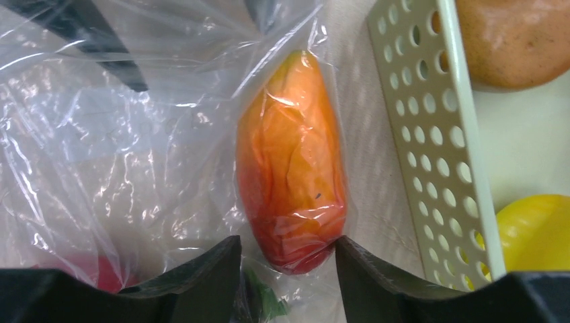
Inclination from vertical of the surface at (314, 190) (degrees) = 77
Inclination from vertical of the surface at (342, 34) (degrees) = 90
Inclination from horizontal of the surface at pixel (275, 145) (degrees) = 14
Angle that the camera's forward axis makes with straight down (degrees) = 7
